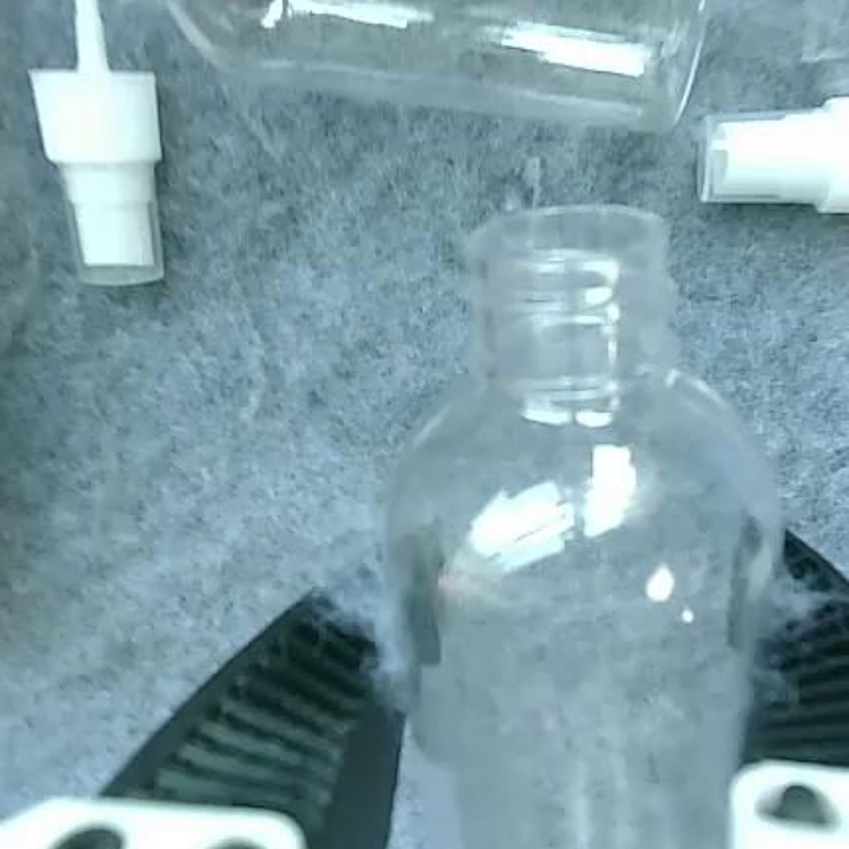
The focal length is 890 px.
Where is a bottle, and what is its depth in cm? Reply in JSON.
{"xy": [565, 34], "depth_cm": 17.4}
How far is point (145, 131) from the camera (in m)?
0.17
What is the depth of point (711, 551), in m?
0.10
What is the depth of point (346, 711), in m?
0.10
